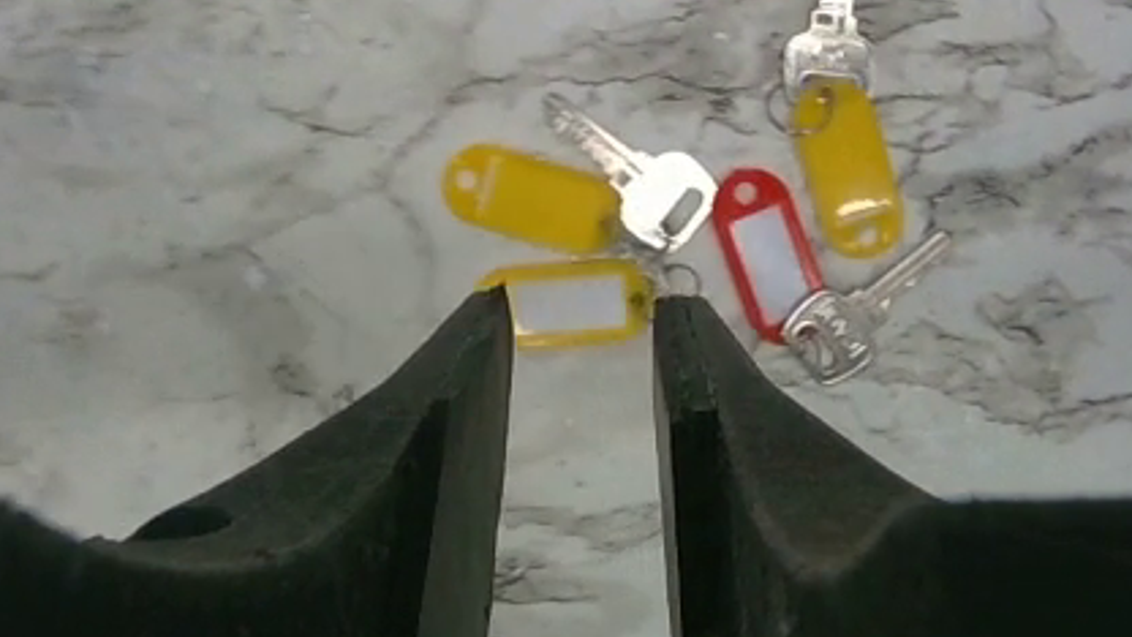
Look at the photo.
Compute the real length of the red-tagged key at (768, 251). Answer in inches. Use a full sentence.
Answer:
The true length of the red-tagged key at (768, 251), not its pixel size, is 1.6 in.
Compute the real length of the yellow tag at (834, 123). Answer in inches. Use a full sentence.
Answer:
The true length of the yellow tag at (834, 123), not its pixel size, is 1.9 in.
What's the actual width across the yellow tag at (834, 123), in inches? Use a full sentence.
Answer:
The yellow tag at (834, 123) is approximately 0.9 in in width.
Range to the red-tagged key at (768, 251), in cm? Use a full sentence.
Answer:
Measured from the camera, the red-tagged key at (768, 251) is 28.7 cm away.
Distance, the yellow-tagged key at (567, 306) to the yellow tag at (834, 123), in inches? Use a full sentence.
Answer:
The yellow tag at (834, 123) lies at a distance from the yellow-tagged key at (567, 306) of about 3.4 in.
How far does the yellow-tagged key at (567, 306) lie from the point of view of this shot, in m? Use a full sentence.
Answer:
The distance between the lens and the yellow-tagged key at (567, 306) is 0.287 m.
